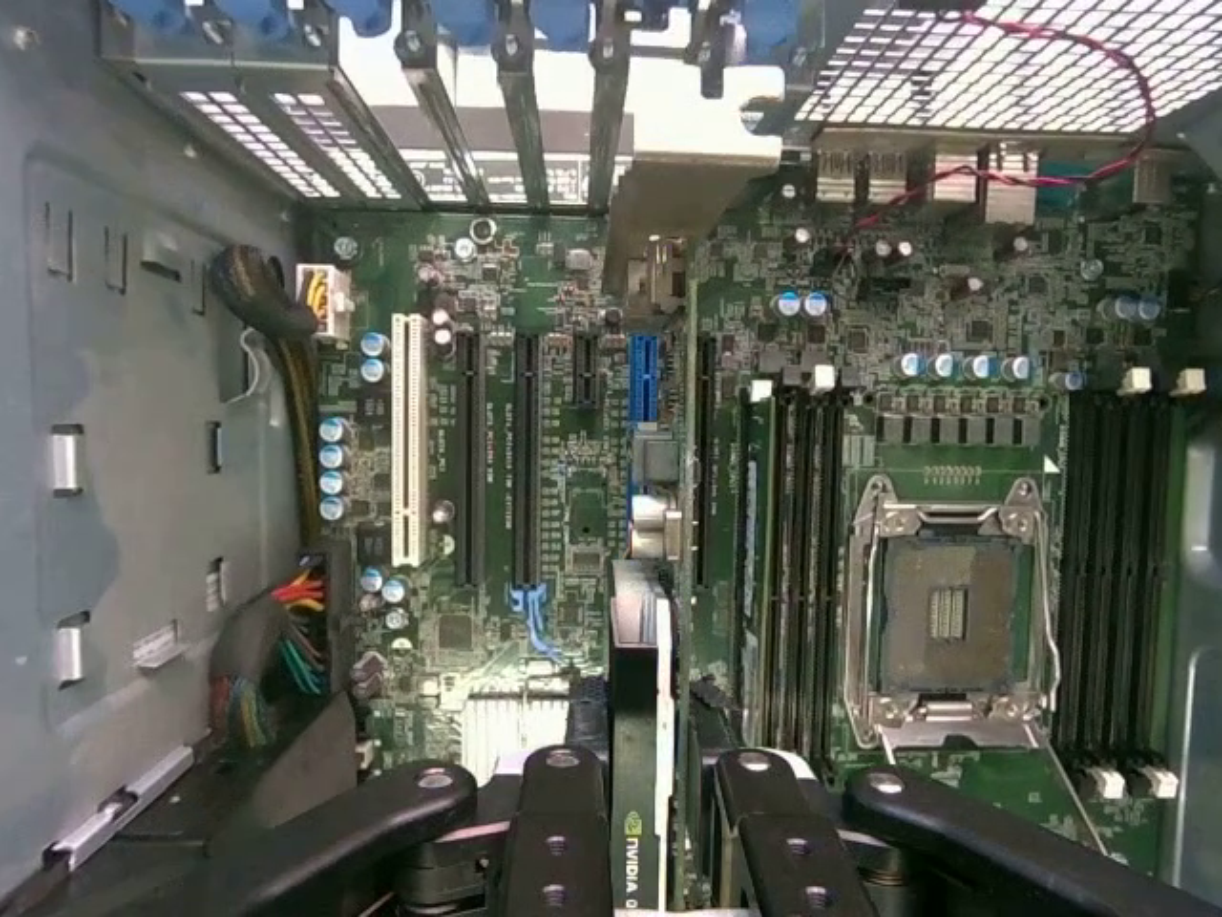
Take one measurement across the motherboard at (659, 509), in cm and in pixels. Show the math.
Physical span: about 31.4 cm
Opposite edges: (326, 498), (1177, 527)
Span in the image = sqrt((1177 - 326)^2 + (527 - 498)^2) = 851 px
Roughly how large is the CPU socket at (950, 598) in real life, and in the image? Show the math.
Physical span: about 8.5 cm
Opposite edges: (950, 503), (950, 734)
Span in the image = 734 - 503 = 231 px
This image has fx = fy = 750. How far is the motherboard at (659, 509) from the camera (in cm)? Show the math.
Depth = focal length * physical span / span in the image = 750 * 31.4 / 851 = 27.7 cm
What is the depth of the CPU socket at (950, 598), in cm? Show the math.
Depth = focal length * physical span / span in the image = 750 * 8.5 / 231 = 27.6 cm
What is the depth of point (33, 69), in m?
0.137
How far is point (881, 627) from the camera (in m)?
0.278
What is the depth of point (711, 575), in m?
0.274
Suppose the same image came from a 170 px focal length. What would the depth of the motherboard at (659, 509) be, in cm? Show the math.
Depth = focal length * physical span / span in the image = 170 * 31.4 / 851 = 6.3 cm
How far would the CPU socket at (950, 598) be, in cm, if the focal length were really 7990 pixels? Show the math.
Depth = focal length * physical span / span in the image = 7990 * 8.5 / 231 = 294.0 cm
